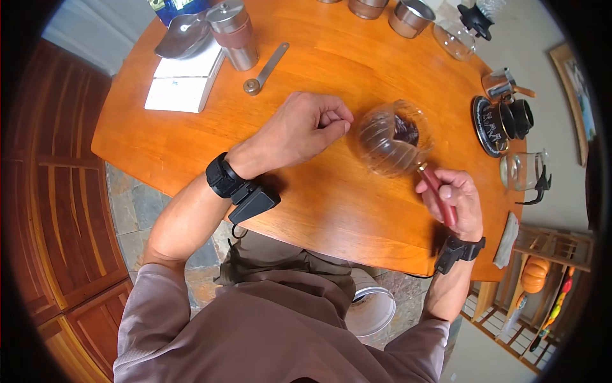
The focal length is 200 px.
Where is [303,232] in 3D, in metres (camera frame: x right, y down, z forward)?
(0.003, 0.067, 0.277)

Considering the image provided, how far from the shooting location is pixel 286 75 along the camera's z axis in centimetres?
27.3

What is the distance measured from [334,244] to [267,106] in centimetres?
22.8

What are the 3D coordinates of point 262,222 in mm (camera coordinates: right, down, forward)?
(-56, 52, 274)

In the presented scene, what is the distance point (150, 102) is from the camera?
244 mm

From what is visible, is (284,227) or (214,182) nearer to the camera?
(214,182)

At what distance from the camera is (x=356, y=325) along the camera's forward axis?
2.579 ft

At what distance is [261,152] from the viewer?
0.207 meters

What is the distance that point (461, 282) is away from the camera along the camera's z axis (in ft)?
0.724

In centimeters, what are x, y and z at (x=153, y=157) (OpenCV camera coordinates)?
(-25.9, -5.0, 26.9)

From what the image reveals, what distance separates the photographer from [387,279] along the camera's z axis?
39.92 inches

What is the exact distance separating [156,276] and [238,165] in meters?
0.182

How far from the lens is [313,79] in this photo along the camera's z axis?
27.5 centimetres

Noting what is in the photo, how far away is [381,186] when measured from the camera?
0.910ft

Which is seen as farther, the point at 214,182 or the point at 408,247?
the point at 408,247

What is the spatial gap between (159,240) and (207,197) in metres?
0.105

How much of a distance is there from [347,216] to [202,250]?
1023 millimetres

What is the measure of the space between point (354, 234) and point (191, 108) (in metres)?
0.314

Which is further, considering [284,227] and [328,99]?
[284,227]

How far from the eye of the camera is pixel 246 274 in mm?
379

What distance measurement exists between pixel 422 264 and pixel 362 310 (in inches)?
33.33
